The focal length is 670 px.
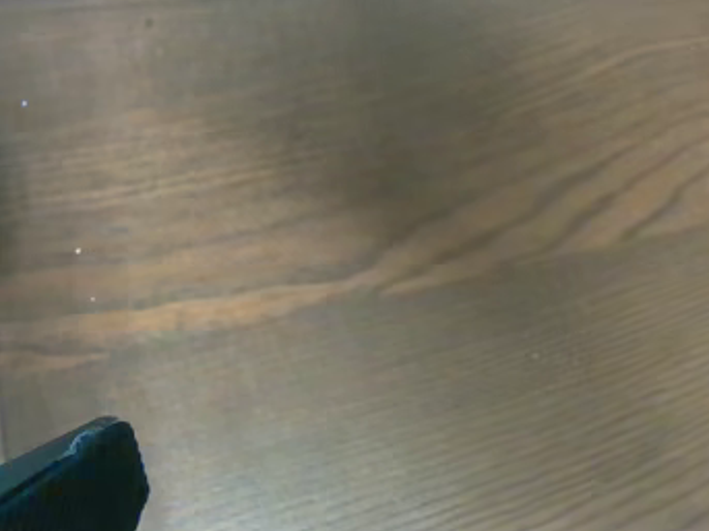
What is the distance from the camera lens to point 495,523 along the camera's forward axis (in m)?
0.334

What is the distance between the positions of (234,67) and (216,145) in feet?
0.161

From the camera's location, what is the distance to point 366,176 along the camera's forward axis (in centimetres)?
37.6

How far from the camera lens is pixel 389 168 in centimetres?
37.8

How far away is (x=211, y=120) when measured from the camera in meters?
0.381

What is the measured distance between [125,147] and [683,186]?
319 mm

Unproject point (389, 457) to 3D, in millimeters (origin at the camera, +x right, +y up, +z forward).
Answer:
(19, -96, 341)

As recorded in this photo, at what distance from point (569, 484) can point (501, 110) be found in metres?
0.213

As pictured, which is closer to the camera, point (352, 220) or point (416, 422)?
point (416, 422)

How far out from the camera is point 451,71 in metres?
0.393

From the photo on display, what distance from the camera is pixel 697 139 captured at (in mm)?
389

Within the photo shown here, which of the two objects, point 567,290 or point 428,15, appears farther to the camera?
point 428,15

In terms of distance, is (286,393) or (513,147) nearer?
(286,393)

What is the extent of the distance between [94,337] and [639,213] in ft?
0.990

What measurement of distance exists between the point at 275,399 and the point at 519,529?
0.139 meters

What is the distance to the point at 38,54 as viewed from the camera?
38.7 cm

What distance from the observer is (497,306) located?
360mm

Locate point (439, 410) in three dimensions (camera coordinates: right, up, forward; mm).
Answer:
(45, -74, 347)

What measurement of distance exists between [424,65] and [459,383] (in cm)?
18.7

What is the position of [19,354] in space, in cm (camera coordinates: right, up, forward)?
(-15.8, -4.2, 34.9)

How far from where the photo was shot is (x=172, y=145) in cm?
37.7
